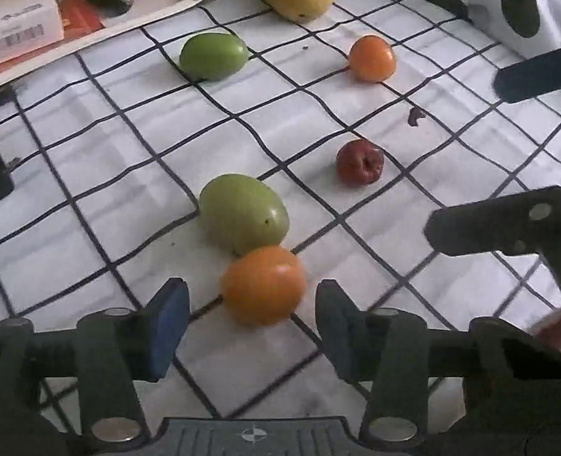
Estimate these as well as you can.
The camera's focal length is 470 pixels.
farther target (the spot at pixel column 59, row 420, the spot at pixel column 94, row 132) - The spot at pixel column 94, row 132.
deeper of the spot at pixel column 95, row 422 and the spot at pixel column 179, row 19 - The spot at pixel column 179, row 19.
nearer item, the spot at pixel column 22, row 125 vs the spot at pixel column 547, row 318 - The spot at pixel column 547, row 318.
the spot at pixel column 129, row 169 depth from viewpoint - 212 mm.
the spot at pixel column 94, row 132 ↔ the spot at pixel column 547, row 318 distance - 223 mm.
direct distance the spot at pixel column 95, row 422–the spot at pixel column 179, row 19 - 279 mm.
